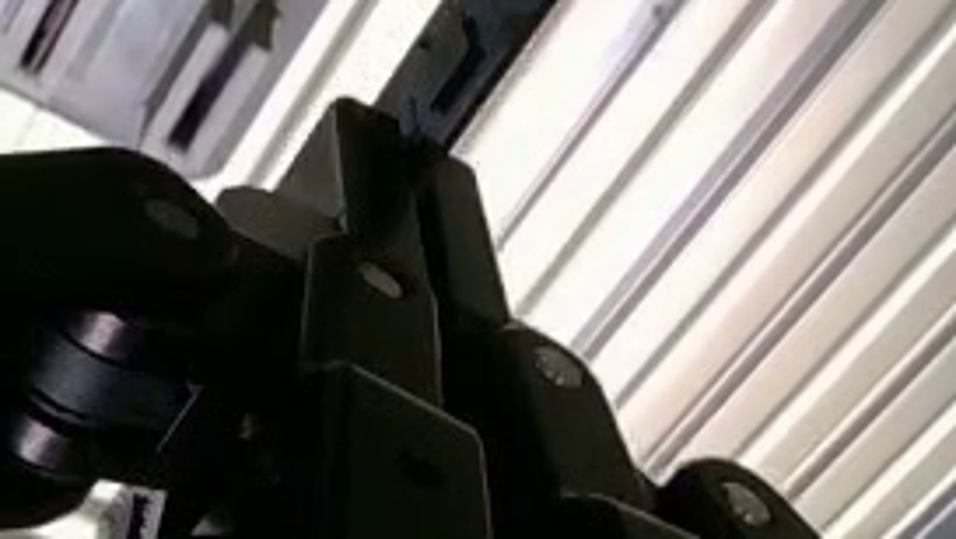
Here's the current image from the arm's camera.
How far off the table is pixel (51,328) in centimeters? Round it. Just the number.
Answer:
21
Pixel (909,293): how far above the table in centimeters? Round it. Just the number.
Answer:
0
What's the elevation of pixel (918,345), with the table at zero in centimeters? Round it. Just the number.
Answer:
0
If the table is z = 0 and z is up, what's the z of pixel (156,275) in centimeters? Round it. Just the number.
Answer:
21
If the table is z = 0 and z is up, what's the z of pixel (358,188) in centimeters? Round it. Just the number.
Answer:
17
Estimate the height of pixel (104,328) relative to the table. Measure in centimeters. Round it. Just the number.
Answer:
21
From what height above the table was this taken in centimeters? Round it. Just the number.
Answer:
30
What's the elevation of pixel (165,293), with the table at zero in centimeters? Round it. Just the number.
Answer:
21
